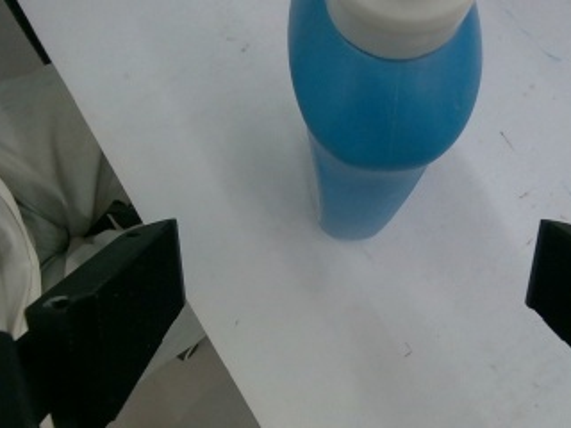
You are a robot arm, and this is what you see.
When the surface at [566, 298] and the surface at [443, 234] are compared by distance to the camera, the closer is the surface at [566, 298].
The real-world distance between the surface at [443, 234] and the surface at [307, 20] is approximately 18.9 centimeters.
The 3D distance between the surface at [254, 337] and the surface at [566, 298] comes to 19.6 centimeters.
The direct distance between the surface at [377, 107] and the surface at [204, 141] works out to 19.9 centimeters.
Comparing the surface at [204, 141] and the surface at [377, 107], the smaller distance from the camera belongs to the surface at [377, 107].
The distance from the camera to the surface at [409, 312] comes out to 24.1 centimeters.
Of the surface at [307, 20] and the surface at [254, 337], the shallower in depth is the surface at [307, 20].
